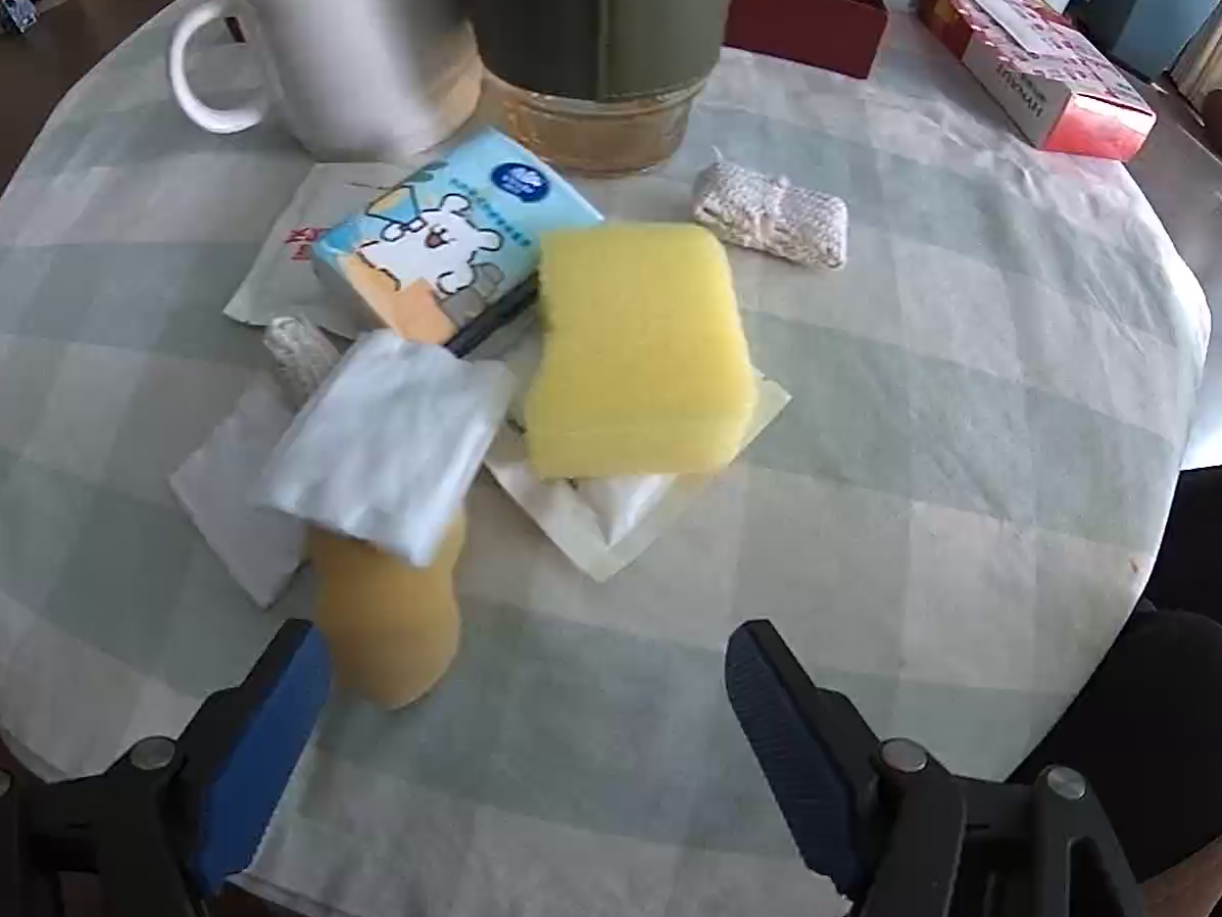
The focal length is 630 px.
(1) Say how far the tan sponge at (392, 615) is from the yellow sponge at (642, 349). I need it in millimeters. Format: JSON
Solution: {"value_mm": 85}
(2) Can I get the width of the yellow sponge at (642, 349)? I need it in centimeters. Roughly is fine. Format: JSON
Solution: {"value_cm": 5}
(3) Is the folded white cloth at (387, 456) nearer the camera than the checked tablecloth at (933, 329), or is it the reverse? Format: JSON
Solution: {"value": "folded white cloth"}
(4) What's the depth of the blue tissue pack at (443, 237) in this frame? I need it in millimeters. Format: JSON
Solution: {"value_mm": 170}
